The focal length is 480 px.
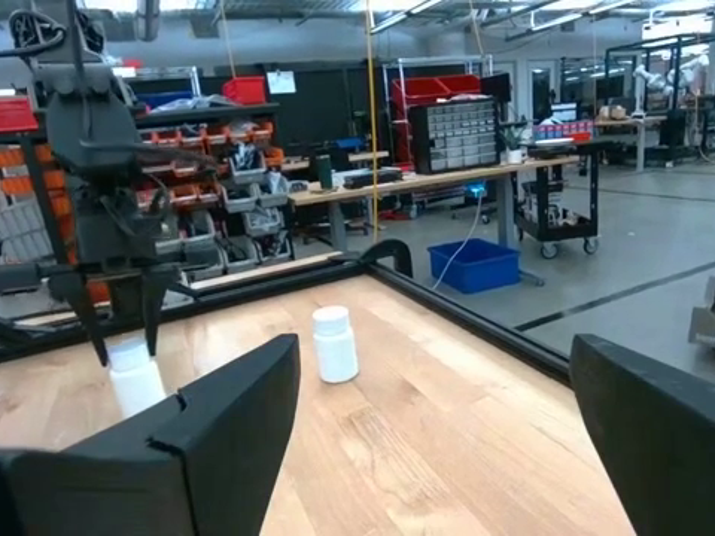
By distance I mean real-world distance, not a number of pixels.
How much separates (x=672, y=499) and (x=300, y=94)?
484.8cm

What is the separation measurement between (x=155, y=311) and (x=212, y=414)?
417 millimetres

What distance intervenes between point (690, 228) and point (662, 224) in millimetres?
248

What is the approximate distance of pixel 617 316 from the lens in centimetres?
232.8

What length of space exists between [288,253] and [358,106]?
8.912ft

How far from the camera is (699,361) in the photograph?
72.46 inches

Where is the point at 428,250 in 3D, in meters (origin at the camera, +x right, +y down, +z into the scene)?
(0.478, -0.115, 3.231)

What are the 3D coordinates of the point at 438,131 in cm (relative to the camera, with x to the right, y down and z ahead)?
(44.9, -75.0, 263.9)

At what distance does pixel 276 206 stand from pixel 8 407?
1879 millimetres

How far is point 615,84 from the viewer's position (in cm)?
490.5

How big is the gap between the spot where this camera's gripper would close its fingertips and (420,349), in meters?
0.436

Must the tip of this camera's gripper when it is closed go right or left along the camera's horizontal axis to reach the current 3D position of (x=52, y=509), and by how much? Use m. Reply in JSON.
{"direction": "left", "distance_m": 0.042}

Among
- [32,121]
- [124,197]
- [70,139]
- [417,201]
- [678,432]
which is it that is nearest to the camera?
[678,432]

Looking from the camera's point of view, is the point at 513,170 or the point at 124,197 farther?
the point at 513,170

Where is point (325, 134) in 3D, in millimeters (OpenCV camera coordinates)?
(-304, -1287, 4700)

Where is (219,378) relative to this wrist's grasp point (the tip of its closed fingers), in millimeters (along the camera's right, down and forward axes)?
(-40, -1, -27)

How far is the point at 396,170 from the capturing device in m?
2.661

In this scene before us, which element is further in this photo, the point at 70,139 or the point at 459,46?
the point at 459,46

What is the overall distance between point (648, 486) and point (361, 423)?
1.166 feet

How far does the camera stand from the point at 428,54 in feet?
16.155

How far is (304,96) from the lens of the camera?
4.599 meters

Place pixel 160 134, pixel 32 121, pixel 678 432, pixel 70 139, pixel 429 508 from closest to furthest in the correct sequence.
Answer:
1. pixel 678 432
2. pixel 429 508
3. pixel 70 139
4. pixel 160 134
5. pixel 32 121

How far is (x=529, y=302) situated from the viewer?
2631 millimetres

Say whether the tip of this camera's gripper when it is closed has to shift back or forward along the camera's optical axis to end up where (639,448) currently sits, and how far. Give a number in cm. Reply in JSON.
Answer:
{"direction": "back", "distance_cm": 3.0}

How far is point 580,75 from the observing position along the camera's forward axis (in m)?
4.973

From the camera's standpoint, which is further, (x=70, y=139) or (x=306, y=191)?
(x=306, y=191)

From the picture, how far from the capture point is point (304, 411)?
1.456ft
